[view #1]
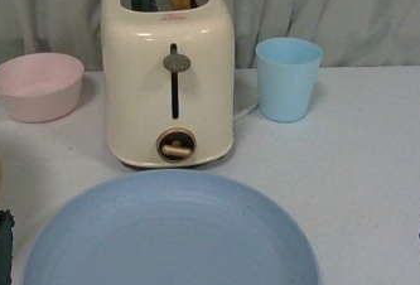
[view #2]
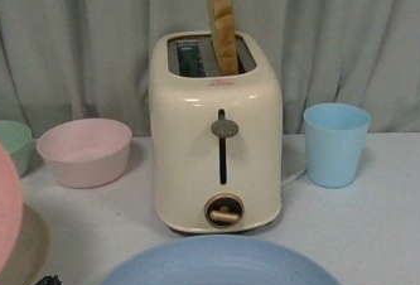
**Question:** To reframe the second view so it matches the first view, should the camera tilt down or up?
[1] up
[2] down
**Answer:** 2

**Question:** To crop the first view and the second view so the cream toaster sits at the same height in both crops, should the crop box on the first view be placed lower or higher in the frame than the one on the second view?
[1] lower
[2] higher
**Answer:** 2

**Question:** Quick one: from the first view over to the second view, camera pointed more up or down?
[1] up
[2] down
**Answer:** 1

